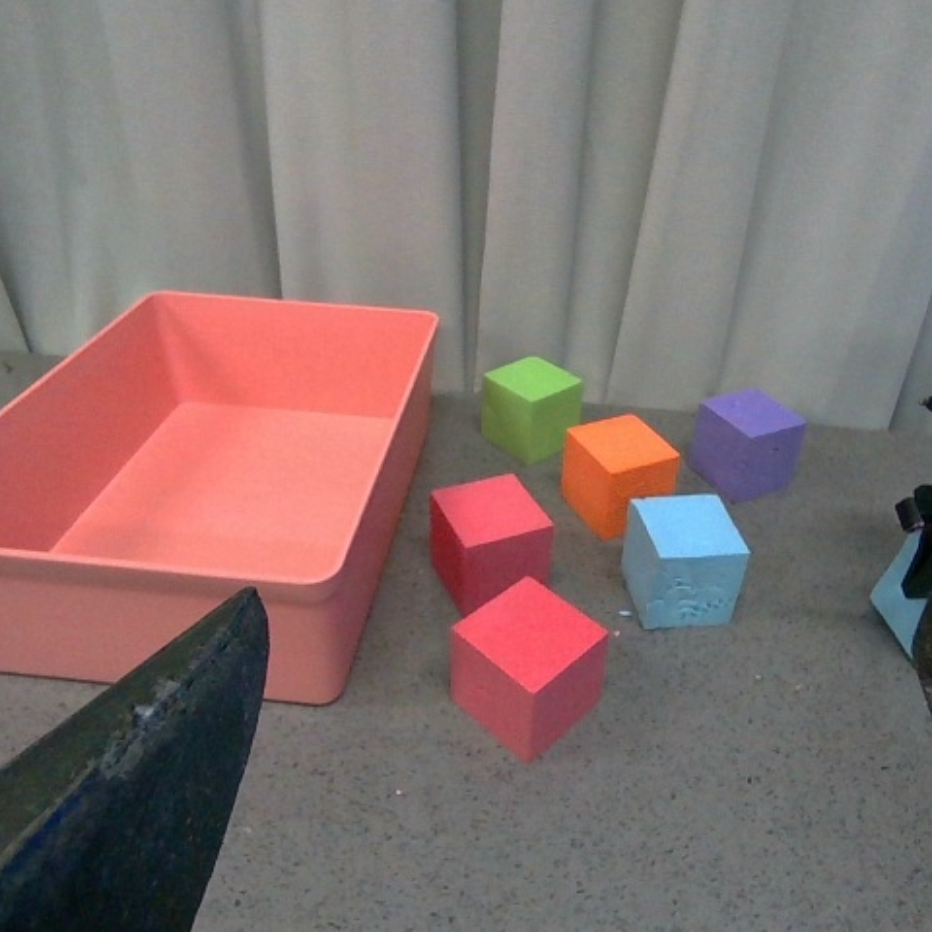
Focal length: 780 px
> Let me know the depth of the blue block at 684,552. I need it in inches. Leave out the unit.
18.1
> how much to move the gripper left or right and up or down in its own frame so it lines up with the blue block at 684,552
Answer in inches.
3.7 to the right, 7.8 down
